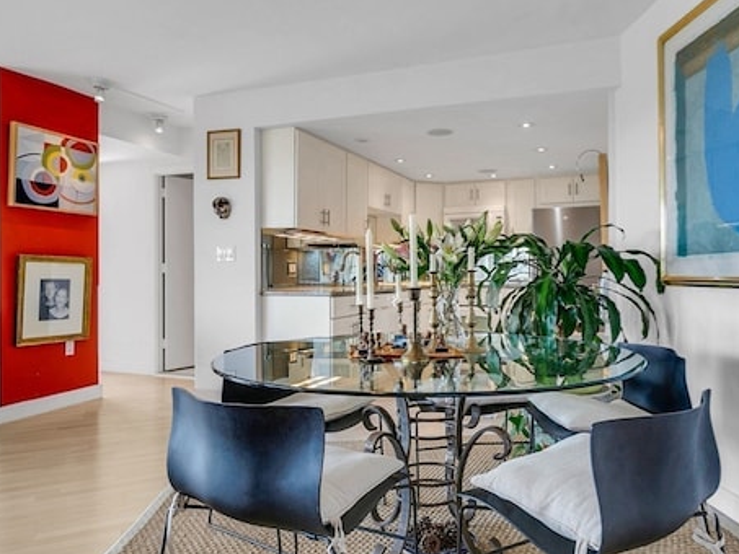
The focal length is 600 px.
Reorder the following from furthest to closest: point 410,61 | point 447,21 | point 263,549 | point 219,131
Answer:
1. point 219,131
2. point 410,61
3. point 447,21
4. point 263,549

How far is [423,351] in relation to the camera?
221cm

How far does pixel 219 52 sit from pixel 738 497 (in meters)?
3.67

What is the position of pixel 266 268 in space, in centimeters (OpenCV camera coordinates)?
(-79, -7, 472)

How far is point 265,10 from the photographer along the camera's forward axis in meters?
3.22

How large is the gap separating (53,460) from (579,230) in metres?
5.16

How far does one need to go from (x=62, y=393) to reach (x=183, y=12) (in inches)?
119

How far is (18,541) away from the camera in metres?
2.37

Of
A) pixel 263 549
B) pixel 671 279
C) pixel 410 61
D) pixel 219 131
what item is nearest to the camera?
pixel 263 549

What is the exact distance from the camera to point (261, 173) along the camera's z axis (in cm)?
460

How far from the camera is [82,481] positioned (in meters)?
3.05

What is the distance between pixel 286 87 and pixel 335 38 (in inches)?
38.8

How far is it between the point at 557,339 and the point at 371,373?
1.06m

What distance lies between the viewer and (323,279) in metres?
5.81

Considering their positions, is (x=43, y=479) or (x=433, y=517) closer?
(x=433, y=517)

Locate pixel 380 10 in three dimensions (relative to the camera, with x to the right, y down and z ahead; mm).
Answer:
(66, -1417, 3182)

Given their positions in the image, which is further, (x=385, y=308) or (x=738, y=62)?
(x=385, y=308)

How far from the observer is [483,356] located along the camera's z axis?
7.14ft

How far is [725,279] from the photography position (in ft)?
7.73

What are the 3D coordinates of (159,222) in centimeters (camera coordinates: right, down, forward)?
(-213, -56, 622)

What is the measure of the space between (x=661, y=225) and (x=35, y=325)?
13.8ft

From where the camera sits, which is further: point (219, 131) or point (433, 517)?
point (219, 131)

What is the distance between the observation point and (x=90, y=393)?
4.92m
